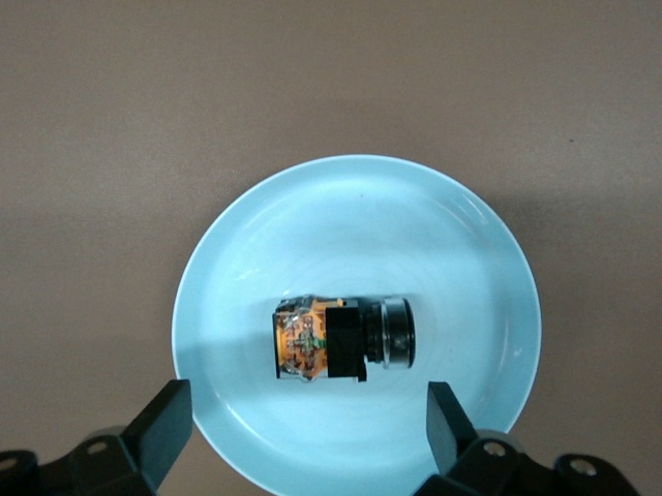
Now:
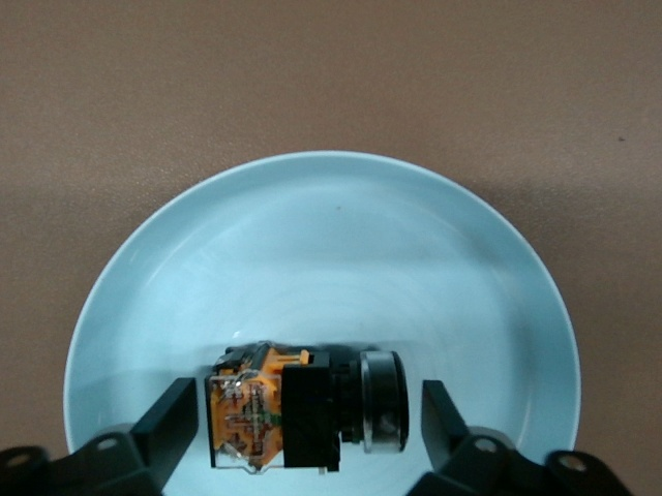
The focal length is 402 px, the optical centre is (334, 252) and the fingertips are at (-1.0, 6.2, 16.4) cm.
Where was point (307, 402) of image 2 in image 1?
[344, 330]
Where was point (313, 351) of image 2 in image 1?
[346, 299]
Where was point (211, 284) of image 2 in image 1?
[269, 254]
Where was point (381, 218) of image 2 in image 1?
[393, 204]
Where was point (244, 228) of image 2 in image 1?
[293, 212]
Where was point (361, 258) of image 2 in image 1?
[379, 233]
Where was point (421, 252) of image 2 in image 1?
[425, 229]
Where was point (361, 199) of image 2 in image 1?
[379, 190]
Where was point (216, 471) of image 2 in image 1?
[280, 381]
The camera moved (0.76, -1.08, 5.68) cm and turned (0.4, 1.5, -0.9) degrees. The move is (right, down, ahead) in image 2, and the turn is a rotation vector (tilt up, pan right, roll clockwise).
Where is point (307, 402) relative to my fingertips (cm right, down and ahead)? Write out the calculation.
Match in image 1: (344, 330)
Lens distortion: small
With the camera's turn undone = (344, 330) rotated by (-0.4, -1.5, 0.9) degrees = (332, 333)
Shift in y = 333 - 402 = -69 px
Pixels from centre = 333 - 252 = 81 px
Depth = (focal length * move down - pixels from centre * move ahead) / shift = (402 * (-1.08) - 81 * 5.68) / (-69) = (-434.16 - 460.08) / (-69) = -894.24 / (-69) = 13.0 cm
Right of the camera = (x - centre x) * depth / focal length = (307 - 334) * 13.0 / 402 = -0.9 cm
Down from the camera = (y - centre y) * depth / focal length = (402 - 252) * 13.0 / 402 = 4.9 cm
From the fingertips = (right, down, depth) - fingertips = (-0.9, 4.9, 13.0) - (-1.0, 6.2, 16.4) = (0.1, -1.3, -3.4) cm
Is that point where the fingertips would close? maybe
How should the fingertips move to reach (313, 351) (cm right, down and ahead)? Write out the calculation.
Match in image 1: (346, 299)
Lens distortion: small
With the camera's turn undone = (346, 299) rotated by (-0.4, -1.5, 0.9) degrees = (335, 302)
Shift in y = 302 - 351 = -49 px
Pixels from centre = 302 - 252 = 50 px
Depth = (focal length * move down - pixels from centre * move ahead) / shift = (402 * (-1.08) - 50 * 5.68) / (-49) = (-434.16 - 284) / (-49) = -718.16 / (-49) = 14.7 cm
Right of the camera = (x - centre x) * depth / focal length = (313 - 334) * 14.7 / 402 = -0.8 cm
Down from the camera = (y - centre y) * depth / focal length = (351 - 252) * 14.7 / 402 = 3.6 cm
From the fingertips = (right, down, depth) - fingertips = (-0.8, 3.6, 14.7) - (-1.0, 6.2, 16.4) = (0.2, -2.6, -1.7) cm
Is that point where the fingertips would close? no
